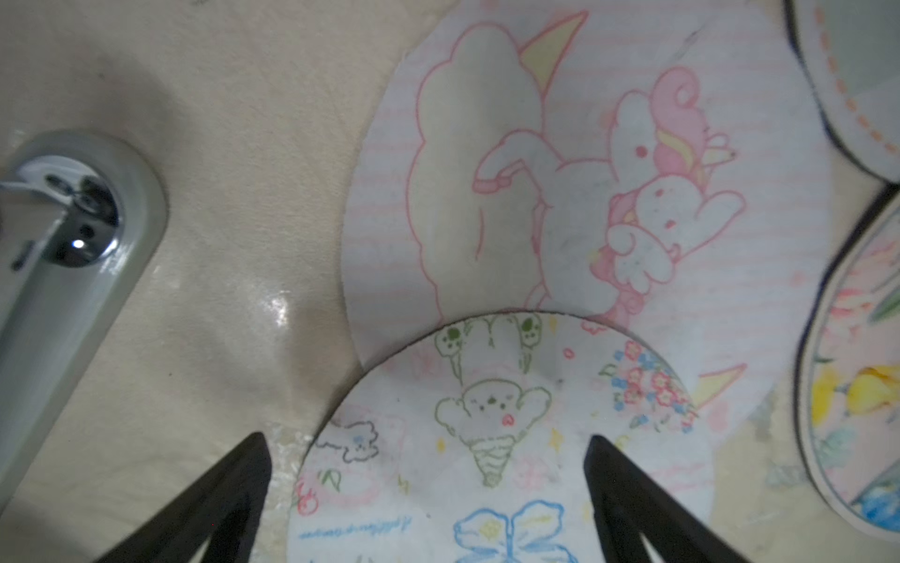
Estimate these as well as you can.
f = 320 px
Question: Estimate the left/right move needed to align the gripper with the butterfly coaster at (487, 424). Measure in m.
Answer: right: 0.017 m

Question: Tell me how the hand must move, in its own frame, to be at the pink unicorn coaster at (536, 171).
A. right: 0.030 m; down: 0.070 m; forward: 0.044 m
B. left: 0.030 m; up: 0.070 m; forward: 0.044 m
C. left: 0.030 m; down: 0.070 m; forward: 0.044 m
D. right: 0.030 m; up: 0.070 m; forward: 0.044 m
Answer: D. right: 0.030 m; up: 0.070 m; forward: 0.044 m

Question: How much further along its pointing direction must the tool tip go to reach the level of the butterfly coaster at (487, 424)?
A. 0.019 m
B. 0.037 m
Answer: A. 0.019 m

